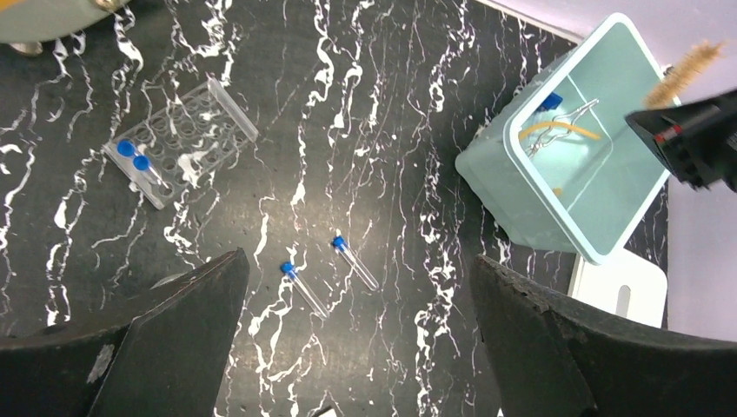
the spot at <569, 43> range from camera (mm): 662
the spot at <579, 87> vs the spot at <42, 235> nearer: spot at <42, 235>
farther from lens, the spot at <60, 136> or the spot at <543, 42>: spot at <543, 42>
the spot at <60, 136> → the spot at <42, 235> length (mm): 100
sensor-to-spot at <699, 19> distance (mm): 633
